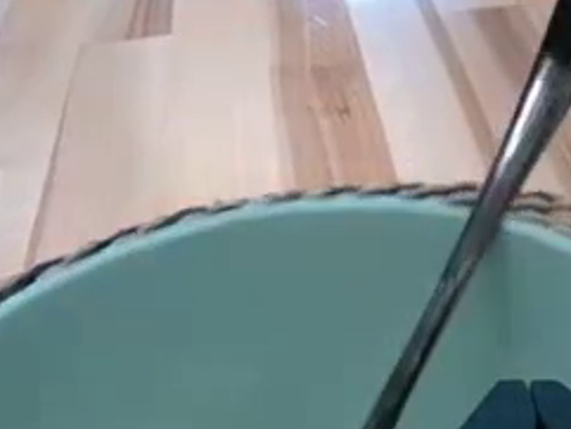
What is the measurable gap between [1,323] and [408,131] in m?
0.209

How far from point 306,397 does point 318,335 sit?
1.5cm

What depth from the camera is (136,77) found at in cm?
39.0

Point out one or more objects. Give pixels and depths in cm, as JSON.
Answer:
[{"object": "bowl", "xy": [129, 399], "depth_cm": 16.0}, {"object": "dark metal utensil", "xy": [463, 273], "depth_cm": 15.0}]

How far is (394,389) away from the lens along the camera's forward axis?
0.504ft

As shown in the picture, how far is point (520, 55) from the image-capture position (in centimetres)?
35.7

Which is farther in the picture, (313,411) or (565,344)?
(313,411)

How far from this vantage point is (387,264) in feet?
0.523

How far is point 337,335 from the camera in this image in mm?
166

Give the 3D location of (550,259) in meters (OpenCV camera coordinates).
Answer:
(0.051, 0.008, 0.142)

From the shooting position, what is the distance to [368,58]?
1.230 ft

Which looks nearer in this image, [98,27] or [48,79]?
[48,79]

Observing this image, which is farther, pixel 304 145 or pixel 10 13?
pixel 10 13

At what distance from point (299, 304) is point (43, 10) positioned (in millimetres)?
350

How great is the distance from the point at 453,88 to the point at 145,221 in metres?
0.144

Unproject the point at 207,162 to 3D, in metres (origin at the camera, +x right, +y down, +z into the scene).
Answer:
(-0.029, -0.020, 0.326)

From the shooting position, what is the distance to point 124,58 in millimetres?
407

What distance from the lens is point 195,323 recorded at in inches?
6.39
